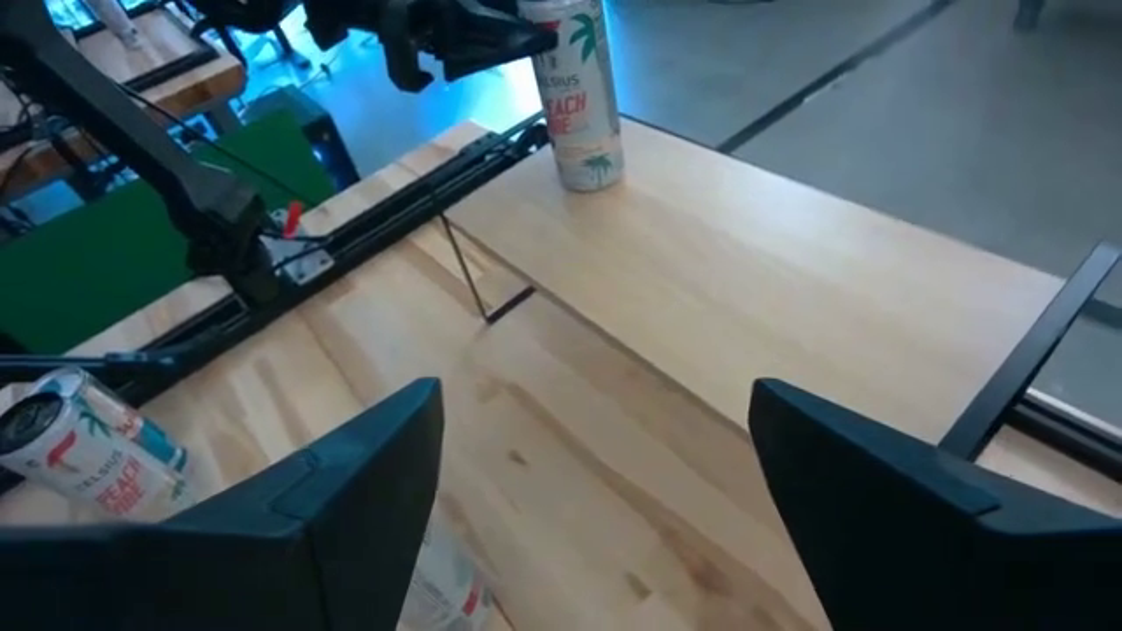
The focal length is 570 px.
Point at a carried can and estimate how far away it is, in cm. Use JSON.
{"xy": [72, 382], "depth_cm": 46.7}
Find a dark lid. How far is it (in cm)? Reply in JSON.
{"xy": [28, 418], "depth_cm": 42.1}
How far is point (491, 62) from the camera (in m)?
0.39
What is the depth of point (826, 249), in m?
0.38
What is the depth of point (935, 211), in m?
1.74
